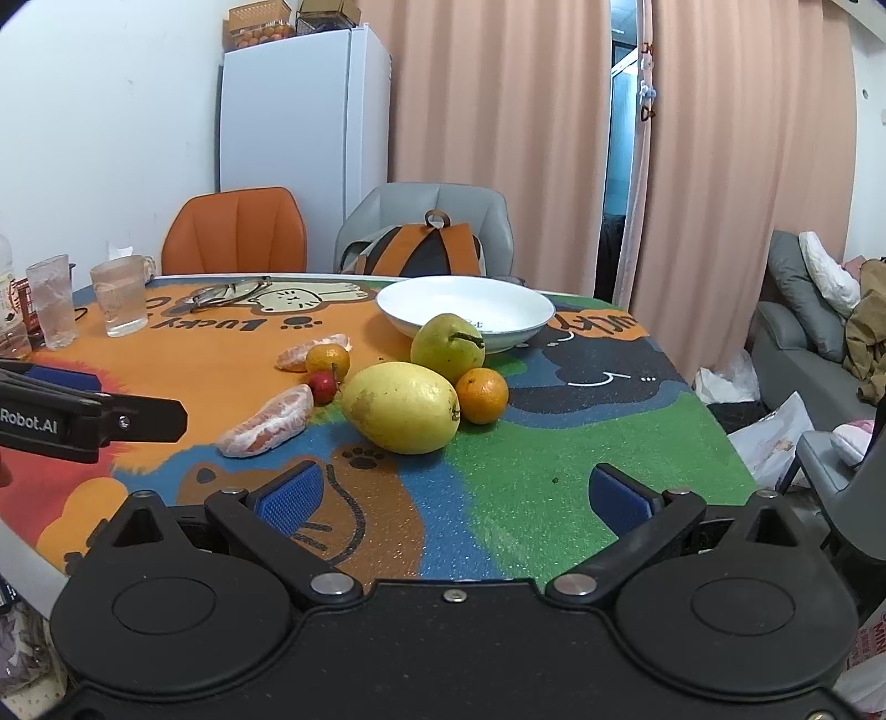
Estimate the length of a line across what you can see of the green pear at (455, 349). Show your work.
True size ≈ 5.7 cm
Edge pixels: (418, 330), (483, 364)
Size in the image = √((483 - 418)² + (364 - 330)²) = 73 px
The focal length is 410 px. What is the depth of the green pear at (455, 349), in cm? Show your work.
Distance = focal length · true size / size in the image = 410 · 5.7 / 73 = 32.0 cm
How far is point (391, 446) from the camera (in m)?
0.26
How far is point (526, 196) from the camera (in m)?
1.59
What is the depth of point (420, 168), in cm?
156.7
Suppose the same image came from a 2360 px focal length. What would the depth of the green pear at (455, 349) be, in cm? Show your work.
Distance = focal length · true size / size in the image = 2360 · 5.7 / 73 = 184.3 cm
